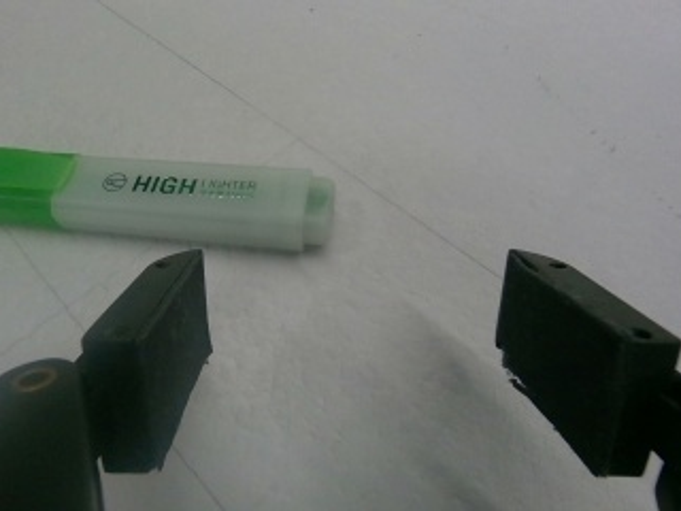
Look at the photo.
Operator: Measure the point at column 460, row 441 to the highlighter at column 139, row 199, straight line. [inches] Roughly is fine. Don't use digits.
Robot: four inches
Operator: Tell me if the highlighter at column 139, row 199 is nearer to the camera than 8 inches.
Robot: yes
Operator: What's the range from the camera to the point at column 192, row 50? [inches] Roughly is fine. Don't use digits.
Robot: eight inches
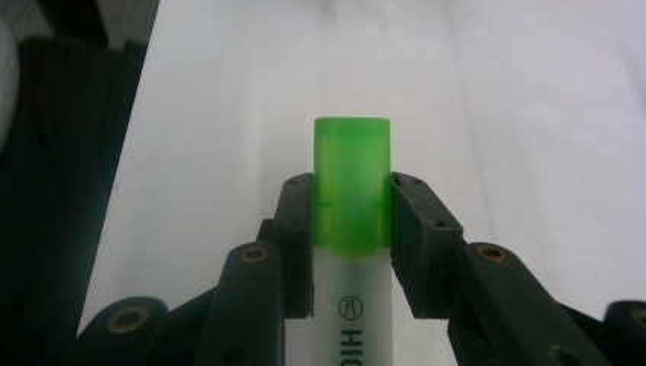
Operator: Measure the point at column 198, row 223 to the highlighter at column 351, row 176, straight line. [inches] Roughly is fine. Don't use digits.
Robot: four inches
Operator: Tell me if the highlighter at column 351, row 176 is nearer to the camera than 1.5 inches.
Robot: no
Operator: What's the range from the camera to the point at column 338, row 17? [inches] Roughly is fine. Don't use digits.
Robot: nine inches
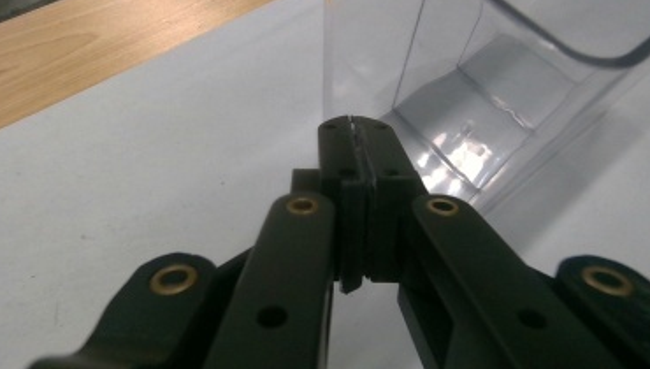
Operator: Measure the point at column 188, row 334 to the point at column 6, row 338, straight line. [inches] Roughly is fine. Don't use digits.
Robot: five inches
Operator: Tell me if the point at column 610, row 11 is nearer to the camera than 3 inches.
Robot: no
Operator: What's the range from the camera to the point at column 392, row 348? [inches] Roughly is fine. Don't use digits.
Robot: five inches
